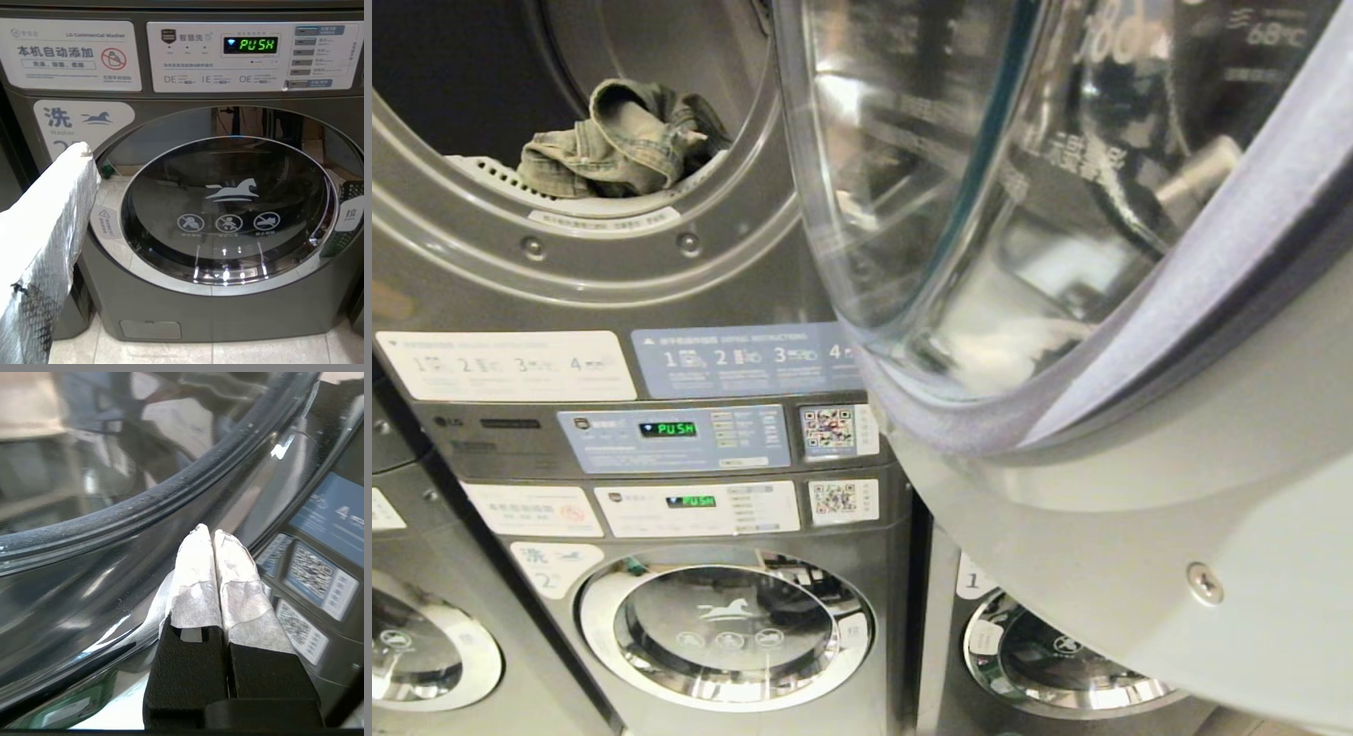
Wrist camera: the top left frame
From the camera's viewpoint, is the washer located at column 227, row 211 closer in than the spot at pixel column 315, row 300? yep
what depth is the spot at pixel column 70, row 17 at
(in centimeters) 55.5
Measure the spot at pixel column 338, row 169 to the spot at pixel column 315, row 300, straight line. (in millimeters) 456
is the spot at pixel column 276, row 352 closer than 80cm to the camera nope
